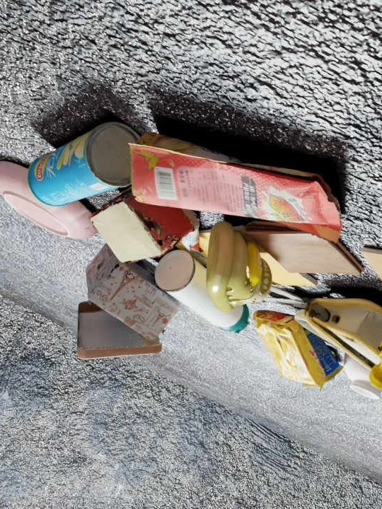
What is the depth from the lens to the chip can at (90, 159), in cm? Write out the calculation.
Edges: (28, 172), (137, 140)
Real span parallel to the image plane ~ 13.5 cm
Apparent span = sqrt((137 - 28)**2 + (172 - 140)**2) = 114 px
Focal length ~ 650 px
Depth = focal length * real span / apparent span = 650 * 13.5 / 114 = 77.0 cm
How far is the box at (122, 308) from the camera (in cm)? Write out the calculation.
Edges: (106, 245), (106, 357)
Real span parallel to the image plane ~ 18.5 cm
Apparent span = 357 - 245 = 112 px
Depth = focal length * real span / apparent span = 650 * 18.5 / 112 = 107.4 cm
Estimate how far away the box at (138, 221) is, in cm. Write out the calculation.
Edges: (91, 220), (199, 221)
Real span parallel to the image plane ~ 13.7 cm
Apparent span = sqrt((199 - 91)**2 + (221 - 220)**2) = 108 px
Depth = focal length * real span / apparent span = 650 * 13.7 / 108 = 82.5 cm
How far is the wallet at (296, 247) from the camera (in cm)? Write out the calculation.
Edges: (245, 233), (363, 269)
Real span parallel to the image plane ~ 14.6 cm
Apparent span = sqrt((363 - 245)**2 + (269 - 233)**2) = 123 px
Depth = focal length * real span / apparent span = 650 * 14.6 / 123 = 77.2 cm
